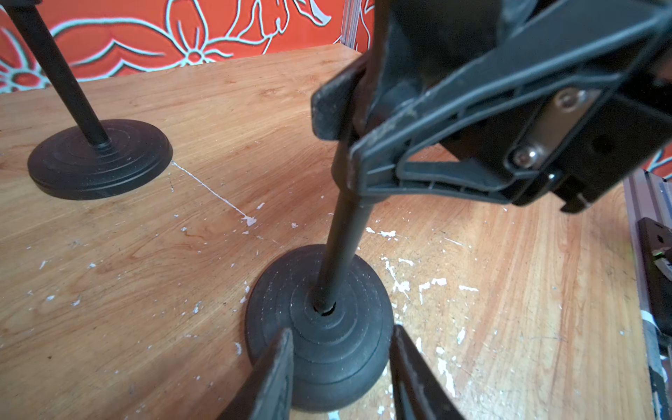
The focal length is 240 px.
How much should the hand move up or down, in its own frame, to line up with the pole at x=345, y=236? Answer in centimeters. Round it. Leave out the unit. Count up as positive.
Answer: 3
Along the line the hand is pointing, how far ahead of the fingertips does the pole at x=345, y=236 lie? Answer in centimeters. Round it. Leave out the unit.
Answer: 3
